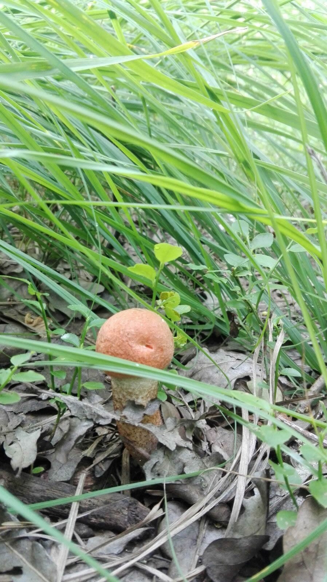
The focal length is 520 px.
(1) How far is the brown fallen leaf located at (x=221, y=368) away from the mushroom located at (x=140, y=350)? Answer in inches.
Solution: They're about 5.2 in apart.
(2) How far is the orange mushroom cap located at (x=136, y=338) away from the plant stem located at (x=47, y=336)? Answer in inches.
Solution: They're about 2.8 in apart.
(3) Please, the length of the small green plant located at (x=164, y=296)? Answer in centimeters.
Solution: I'd say 6.6 cm.
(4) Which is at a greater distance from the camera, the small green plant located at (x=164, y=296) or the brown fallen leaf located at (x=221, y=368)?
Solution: The brown fallen leaf is deeper.
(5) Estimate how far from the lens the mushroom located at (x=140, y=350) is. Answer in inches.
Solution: Somewhere near 11.3 in.
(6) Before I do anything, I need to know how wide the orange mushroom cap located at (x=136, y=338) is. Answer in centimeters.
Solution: roughly 4.2 cm
